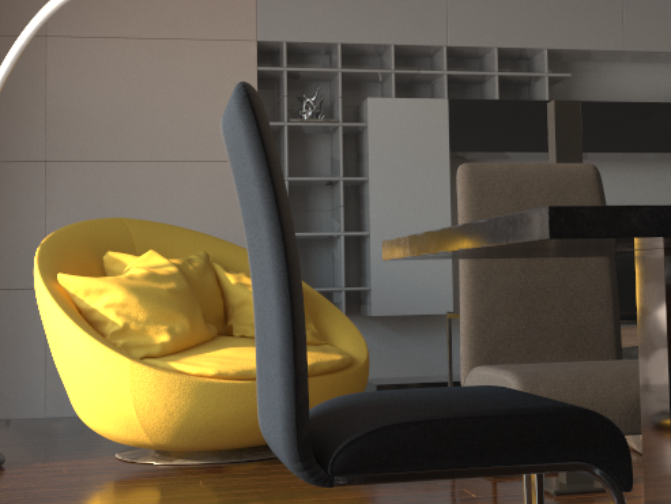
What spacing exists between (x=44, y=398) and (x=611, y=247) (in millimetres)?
5344

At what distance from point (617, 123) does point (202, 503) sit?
431 cm

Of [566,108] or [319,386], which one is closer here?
[566,108]

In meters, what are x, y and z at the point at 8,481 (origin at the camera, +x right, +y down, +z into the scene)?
(-1.17, 0.82, 4.49)

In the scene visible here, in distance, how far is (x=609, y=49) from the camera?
23.8 ft

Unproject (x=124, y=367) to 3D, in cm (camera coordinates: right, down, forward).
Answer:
(-76, 41, 445)

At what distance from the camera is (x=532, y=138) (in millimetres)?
7173

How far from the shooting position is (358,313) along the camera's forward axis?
7341 mm

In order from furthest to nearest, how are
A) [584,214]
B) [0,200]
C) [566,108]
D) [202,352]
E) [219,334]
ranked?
1. [0,200]
2. [219,334]
3. [202,352]
4. [566,108]
5. [584,214]

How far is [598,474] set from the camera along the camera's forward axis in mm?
1733

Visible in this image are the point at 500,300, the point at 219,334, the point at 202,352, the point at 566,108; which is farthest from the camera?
the point at 219,334

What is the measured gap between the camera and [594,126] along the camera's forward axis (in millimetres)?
7236

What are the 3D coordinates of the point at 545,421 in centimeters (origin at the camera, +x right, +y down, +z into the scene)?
(30, 24, 172)

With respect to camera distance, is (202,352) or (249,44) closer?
(202,352)

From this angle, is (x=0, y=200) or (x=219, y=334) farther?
(x=0, y=200)

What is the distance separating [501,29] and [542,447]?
5.73 meters

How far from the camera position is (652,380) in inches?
77.8

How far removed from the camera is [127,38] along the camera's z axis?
269 inches

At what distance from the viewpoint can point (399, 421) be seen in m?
1.69

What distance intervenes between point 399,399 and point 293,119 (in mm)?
5141

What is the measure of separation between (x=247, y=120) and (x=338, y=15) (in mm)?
5453

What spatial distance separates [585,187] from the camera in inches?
115

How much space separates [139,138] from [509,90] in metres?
2.35
